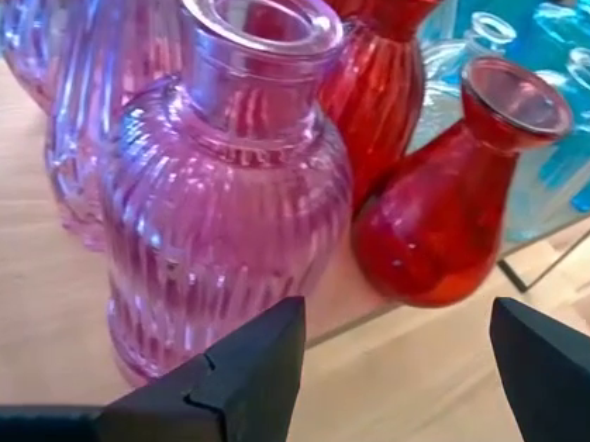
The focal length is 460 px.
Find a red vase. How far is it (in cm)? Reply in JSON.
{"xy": [452, 193], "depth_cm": 17.4}
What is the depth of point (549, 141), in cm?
15.1
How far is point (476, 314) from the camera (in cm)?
41.6
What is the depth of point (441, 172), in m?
0.174
